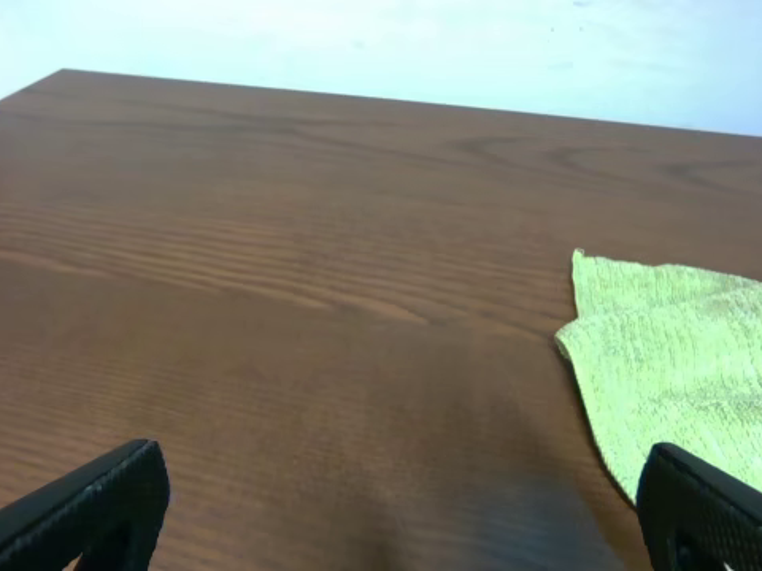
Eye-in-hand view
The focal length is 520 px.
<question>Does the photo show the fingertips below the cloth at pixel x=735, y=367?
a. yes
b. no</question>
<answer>a. yes</answer>
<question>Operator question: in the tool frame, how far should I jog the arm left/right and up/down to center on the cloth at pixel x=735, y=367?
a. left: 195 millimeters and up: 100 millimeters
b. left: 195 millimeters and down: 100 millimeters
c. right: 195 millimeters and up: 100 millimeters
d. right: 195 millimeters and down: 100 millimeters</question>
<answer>d. right: 195 millimeters and down: 100 millimeters</answer>
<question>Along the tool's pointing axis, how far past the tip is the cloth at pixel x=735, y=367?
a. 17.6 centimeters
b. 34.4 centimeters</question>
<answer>a. 17.6 centimeters</answer>
